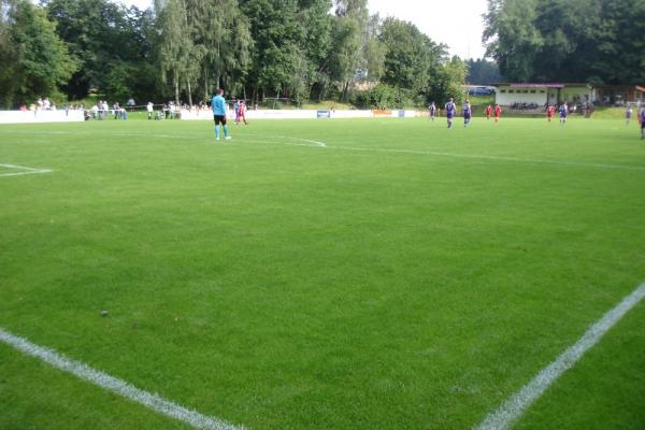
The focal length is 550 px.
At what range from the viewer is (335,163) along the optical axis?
14.7 metres

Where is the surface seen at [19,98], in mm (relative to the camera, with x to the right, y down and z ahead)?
(-33423, -12882, 60719)

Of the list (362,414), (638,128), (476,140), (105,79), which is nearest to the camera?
(362,414)

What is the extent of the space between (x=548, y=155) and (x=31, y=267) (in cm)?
1613

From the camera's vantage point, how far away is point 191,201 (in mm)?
9312

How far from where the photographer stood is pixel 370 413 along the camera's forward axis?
3.24 m

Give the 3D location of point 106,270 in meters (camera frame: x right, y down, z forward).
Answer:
(-2.24, 0.58, 5.71)

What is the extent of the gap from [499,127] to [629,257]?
3536 centimetres

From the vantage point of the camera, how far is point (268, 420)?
316cm

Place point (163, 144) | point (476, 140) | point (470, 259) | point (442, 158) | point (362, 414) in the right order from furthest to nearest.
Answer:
point (476, 140) > point (163, 144) > point (442, 158) > point (470, 259) > point (362, 414)

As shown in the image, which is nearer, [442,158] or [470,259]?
[470,259]

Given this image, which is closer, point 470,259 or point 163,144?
point 470,259

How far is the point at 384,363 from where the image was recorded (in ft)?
12.5

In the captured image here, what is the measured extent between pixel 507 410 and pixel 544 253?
140 inches

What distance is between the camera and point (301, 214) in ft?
27.5

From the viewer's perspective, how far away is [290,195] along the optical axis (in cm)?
1004

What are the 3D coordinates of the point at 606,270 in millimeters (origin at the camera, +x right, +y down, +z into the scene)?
(3022, 588, 5844)

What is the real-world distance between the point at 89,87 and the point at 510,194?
231 feet

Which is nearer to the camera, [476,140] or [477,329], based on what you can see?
[477,329]

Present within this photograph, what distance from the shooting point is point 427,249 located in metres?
6.49

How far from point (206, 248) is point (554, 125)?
4590cm

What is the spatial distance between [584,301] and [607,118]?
250 ft

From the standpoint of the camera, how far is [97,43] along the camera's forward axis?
225 feet
